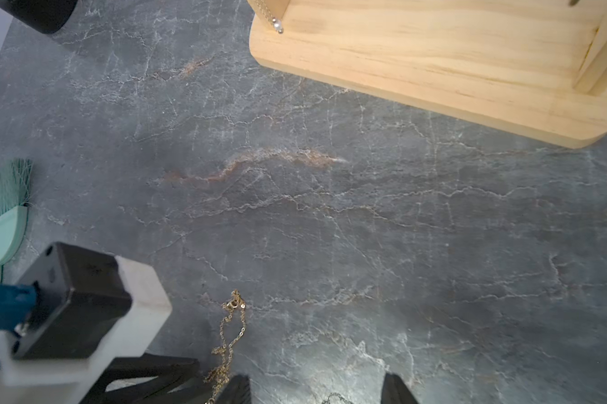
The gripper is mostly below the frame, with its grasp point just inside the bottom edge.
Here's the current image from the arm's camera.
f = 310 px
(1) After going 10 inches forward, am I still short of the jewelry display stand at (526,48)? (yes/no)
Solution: no
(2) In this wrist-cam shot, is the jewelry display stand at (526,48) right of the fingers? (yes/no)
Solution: yes
